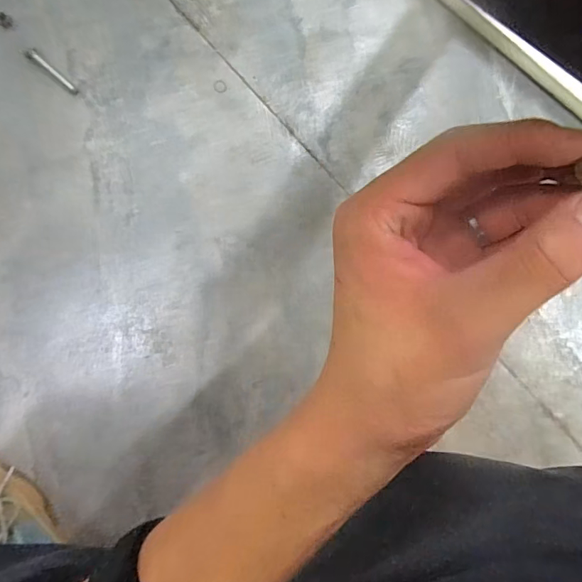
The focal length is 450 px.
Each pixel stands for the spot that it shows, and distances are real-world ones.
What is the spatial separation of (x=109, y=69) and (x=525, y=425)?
2.049ft

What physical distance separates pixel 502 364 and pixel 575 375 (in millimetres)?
105

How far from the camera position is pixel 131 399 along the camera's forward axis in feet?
1.61

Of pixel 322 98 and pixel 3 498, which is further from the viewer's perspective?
pixel 322 98

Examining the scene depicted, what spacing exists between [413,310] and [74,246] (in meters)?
0.43

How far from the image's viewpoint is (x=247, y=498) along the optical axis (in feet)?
0.55

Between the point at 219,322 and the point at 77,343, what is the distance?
0.470 feet

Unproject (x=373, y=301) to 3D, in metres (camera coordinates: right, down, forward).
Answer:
(0.027, 0.003, 0.149)

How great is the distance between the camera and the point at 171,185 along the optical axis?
48.6 centimetres

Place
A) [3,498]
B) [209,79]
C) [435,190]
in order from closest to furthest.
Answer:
[435,190], [3,498], [209,79]

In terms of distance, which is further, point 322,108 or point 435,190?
point 322,108

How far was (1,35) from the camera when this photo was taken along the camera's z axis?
46.1 cm

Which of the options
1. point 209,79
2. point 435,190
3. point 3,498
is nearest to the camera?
point 435,190

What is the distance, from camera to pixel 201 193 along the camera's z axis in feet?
1.62

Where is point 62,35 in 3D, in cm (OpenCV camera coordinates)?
(-23.8, -26.7, 46.9)

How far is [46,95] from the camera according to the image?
46.8 centimetres

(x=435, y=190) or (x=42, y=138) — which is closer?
(x=435, y=190)

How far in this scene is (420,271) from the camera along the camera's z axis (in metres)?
0.14

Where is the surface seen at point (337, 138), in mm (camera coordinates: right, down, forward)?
(53, -175, 507)

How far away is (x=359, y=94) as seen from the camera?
20.07 inches

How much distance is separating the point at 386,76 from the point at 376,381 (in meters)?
0.47

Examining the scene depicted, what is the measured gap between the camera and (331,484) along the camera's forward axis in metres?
0.16

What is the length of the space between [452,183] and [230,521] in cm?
13.9
